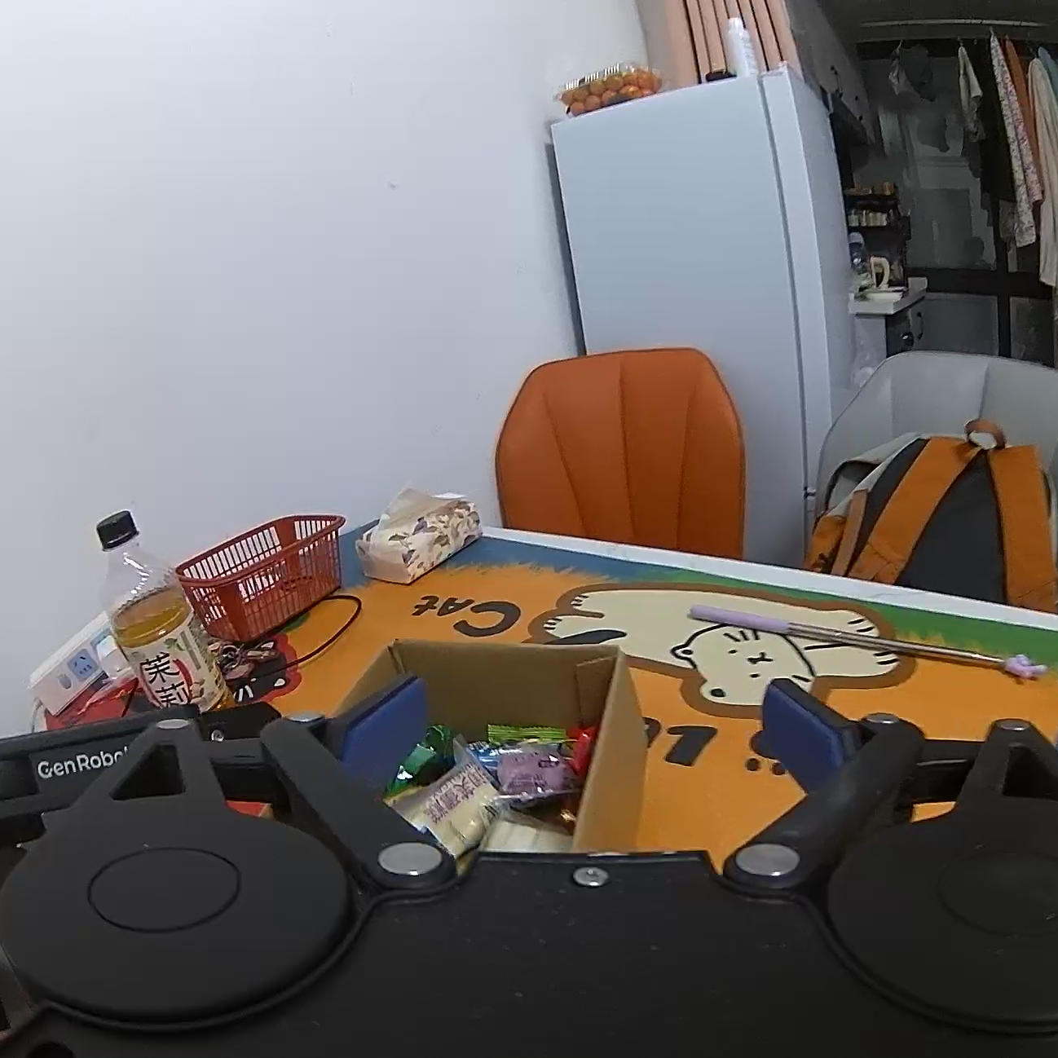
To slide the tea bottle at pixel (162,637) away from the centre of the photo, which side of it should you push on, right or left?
Right
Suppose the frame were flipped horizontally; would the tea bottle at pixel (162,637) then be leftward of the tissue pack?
No
